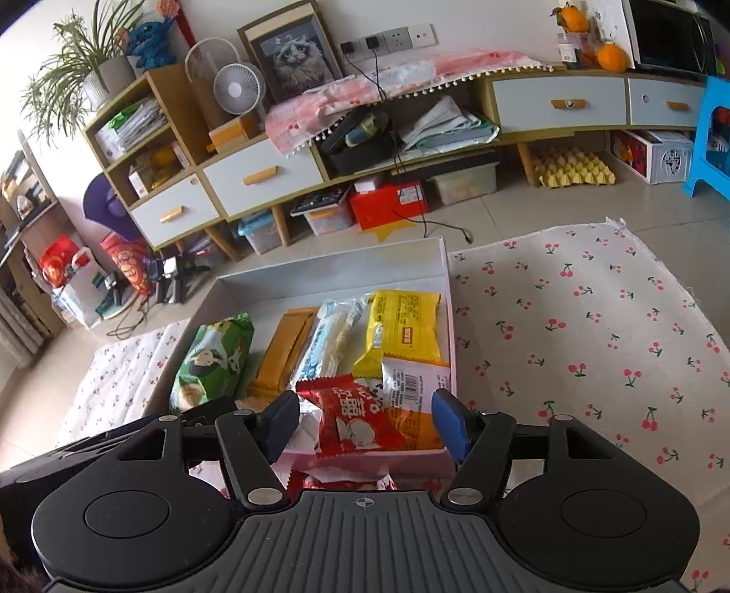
distance camera point (309, 211)
[a] 1.023 m
[b] 0.631 m
[a]
Distance of point (389, 394) from the lens?
[a] 0.103 m
[b] 0.207 m
[c] 0.416 m
[d] 0.839 m
[b]
Which object, point (524, 254) or point (263, 85), has more distance to the camera?
[a] point (263, 85)
[b] point (524, 254)
[a]
